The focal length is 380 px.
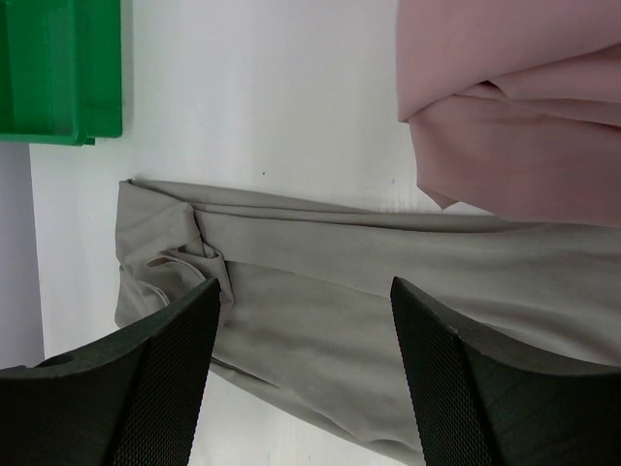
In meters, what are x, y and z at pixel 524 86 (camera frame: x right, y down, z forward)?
(0.058, -0.039, 0.101)

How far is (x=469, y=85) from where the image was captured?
0.368 feet

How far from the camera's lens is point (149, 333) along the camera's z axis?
3.60 inches

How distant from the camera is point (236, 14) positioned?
35.3 centimetres

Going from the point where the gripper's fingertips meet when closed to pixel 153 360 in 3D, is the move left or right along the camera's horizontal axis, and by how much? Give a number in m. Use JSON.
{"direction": "left", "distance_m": 0.033}

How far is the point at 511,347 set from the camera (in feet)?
0.27

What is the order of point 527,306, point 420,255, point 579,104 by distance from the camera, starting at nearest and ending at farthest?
point 579,104, point 527,306, point 420,255

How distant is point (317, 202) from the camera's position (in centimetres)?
32.3

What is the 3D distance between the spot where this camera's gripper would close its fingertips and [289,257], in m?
0.20

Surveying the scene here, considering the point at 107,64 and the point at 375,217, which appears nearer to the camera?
the point at 375,217

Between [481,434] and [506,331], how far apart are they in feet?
0.65

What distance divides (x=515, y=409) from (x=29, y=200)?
0.86 m

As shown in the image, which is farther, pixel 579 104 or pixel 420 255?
pixel 420 255

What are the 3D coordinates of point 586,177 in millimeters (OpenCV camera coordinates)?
(81, -17, 110)

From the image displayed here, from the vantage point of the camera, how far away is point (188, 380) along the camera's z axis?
10.9 cm

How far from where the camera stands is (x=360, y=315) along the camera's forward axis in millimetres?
308

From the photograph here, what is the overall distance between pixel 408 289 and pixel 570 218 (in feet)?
0.18

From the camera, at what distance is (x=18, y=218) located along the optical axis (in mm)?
700

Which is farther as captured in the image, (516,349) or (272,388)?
(272,388)

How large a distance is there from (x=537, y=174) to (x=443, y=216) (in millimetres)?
148

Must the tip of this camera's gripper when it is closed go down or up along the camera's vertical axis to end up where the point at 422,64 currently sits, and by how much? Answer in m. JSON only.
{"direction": "up", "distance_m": 0.076}

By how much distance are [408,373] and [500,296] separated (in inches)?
5.98

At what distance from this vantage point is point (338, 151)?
0.31m

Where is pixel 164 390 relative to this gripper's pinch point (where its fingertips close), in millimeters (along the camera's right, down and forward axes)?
(-33, 17, -58)

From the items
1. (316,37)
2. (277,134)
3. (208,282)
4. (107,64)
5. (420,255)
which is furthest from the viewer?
(107,64)

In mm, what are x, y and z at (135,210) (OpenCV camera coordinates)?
(-219, -30, 477)

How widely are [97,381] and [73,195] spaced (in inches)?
24.29
